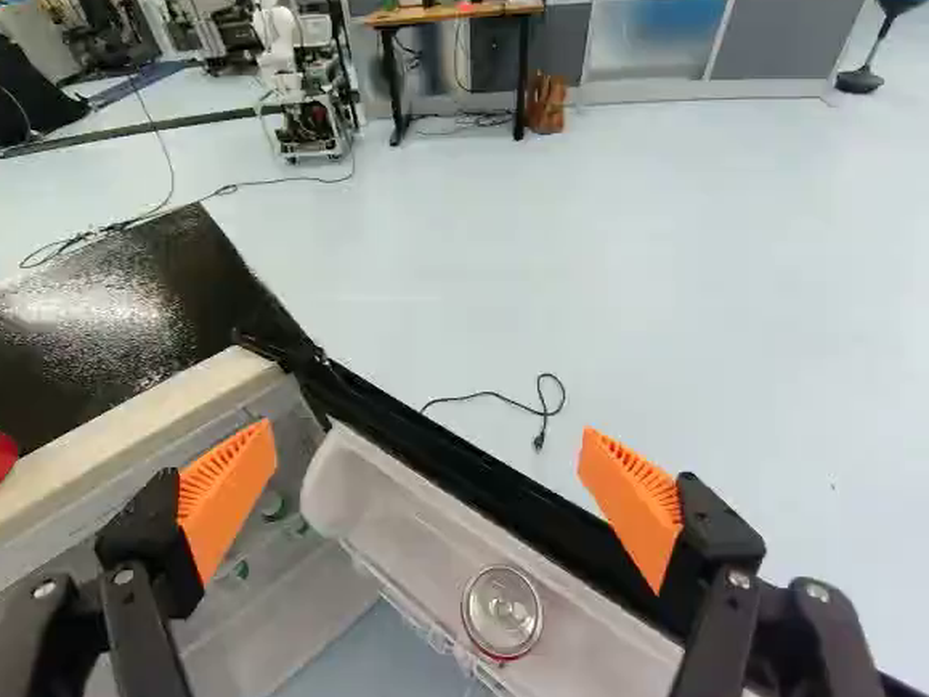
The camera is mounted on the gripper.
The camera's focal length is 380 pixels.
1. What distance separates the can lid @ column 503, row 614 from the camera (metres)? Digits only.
0.257
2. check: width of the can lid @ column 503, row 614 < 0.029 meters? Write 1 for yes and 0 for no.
0
